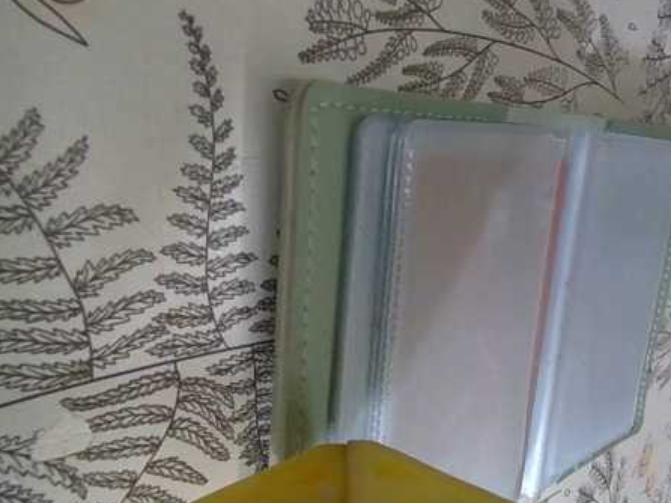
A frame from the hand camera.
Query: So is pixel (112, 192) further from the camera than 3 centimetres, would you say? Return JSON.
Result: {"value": true}
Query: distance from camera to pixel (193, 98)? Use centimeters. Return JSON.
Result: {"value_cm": 8.0}
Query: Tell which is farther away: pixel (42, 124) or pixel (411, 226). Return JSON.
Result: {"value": "pixel (411, 226)"}
